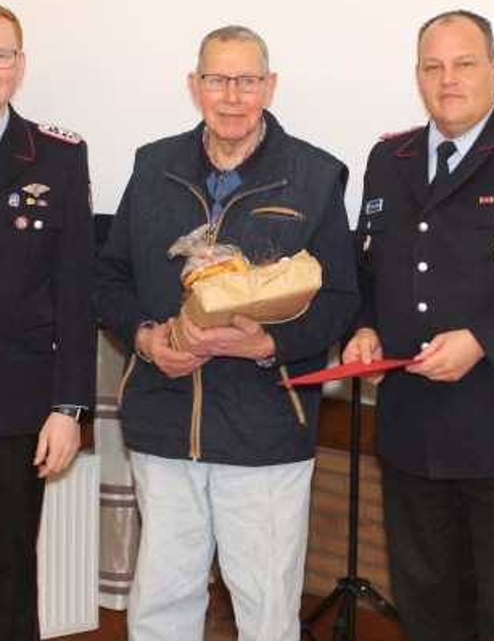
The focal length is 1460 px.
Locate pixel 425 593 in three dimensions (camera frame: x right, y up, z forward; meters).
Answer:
(0.37, -0.57, 3.07)

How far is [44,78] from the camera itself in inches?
169

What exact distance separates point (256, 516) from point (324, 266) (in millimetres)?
552

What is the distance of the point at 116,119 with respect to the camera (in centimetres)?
413

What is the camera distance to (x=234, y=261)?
2.81 meters

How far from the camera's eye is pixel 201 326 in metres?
2.84

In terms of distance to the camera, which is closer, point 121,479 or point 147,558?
point 147,558

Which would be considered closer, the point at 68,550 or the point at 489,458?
the point at 489,458

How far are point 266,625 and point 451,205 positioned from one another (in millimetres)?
988

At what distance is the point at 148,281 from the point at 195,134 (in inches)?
13.4

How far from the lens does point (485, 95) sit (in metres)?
2.88

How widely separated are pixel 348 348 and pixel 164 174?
21.8 inches

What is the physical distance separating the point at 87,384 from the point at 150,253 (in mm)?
330

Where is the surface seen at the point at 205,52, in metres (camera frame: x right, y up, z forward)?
(-0.09, 0.56, 3.06)

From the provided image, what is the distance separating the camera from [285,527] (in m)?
3.13

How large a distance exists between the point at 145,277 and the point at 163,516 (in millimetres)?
522

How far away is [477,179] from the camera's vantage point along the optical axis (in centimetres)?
291

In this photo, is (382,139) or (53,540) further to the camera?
(53,540)

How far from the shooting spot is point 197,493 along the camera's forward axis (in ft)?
10.4

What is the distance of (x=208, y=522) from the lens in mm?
3218

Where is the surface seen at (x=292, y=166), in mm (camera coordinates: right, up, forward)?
(96, 328, 3119)
